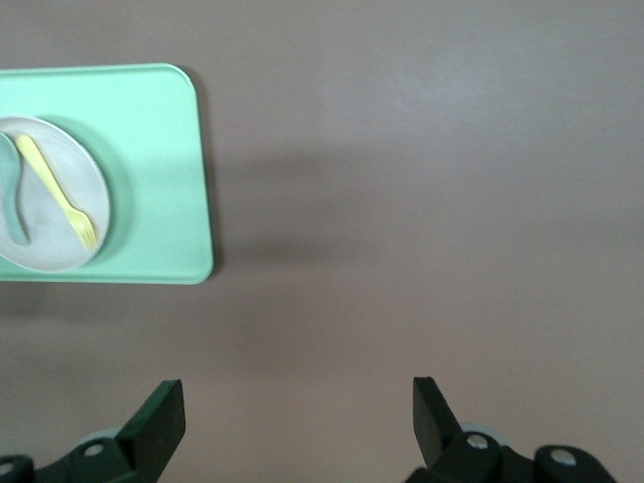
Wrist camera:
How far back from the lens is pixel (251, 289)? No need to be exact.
About 20 inches.
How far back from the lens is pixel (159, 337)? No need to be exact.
About 22 inches.
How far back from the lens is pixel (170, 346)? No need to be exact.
About 22 inches.
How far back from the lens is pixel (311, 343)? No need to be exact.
About 21 inches.
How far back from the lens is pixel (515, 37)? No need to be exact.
About 16 inches.
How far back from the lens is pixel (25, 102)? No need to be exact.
About 19 inches.
